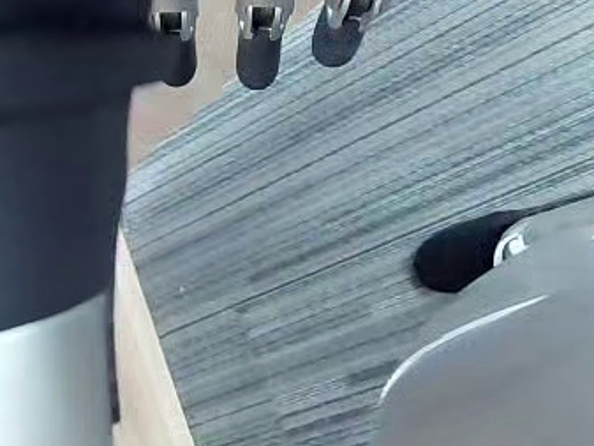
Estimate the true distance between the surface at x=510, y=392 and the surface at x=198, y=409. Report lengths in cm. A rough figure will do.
55 cm

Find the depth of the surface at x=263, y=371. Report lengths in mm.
641 mm

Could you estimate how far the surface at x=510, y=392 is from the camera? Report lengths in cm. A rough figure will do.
17 cm

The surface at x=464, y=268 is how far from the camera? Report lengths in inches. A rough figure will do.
23 in

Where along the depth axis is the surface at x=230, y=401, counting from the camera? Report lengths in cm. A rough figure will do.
65 cm

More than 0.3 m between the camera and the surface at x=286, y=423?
Yes

